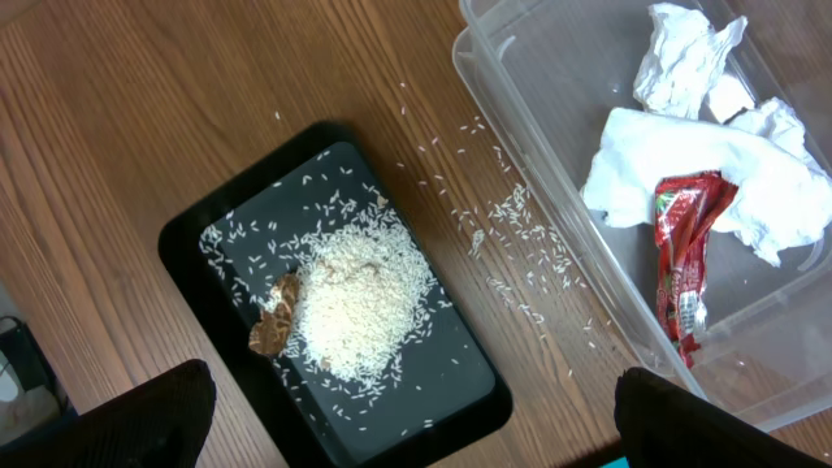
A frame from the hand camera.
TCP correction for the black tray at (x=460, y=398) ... 3.7 cm right / 21.1 cm down
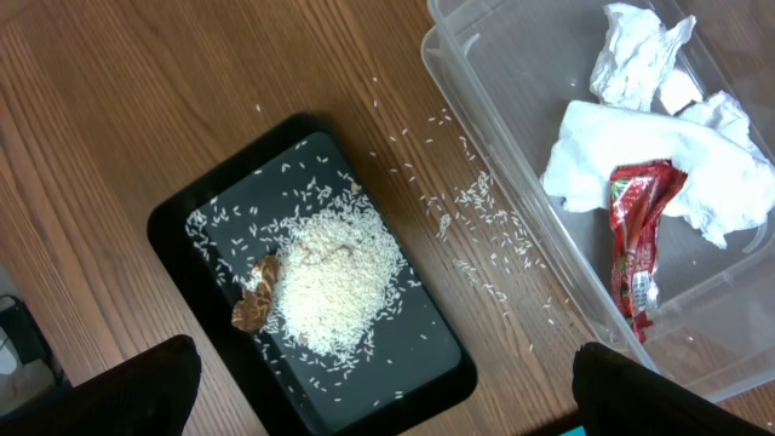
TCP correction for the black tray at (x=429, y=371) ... 3.7 cm right / 21.1 cm down
